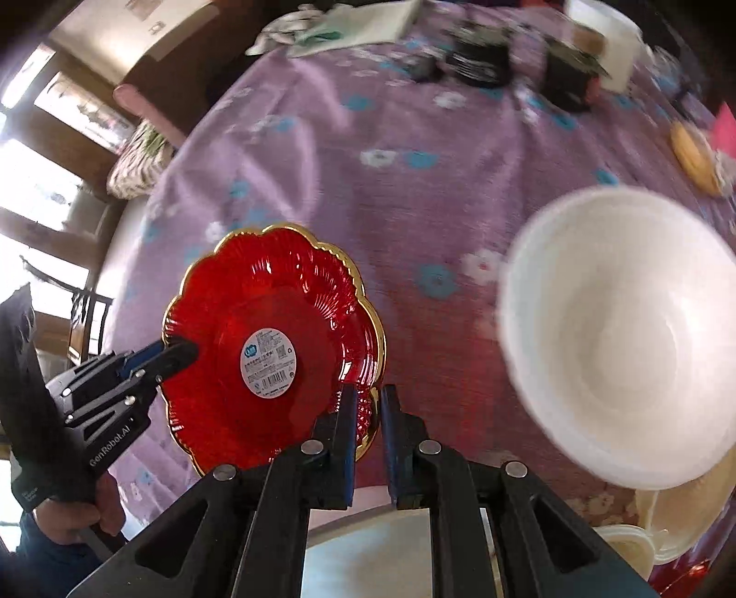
- the point at <223, 284> compared to the point at <215, 183>, nearer: the point at <223, 284>
- camera-to-point at <414, 87> distance: 20.1 cm
- deeper of the point at <454, 288> and the point at <156, 163>: the point at <156, 163>
- range to the point at <526, 193>: 15.3 cm
- the point at <488, 227> distance from lens: 15.8 cm
- the point at <156, 163> / the point at <526, 193> distance: 181.5 cm
